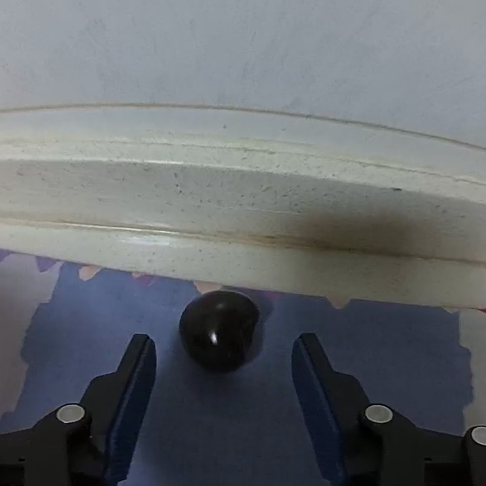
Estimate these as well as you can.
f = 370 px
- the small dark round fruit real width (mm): 27
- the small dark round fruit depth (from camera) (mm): 125
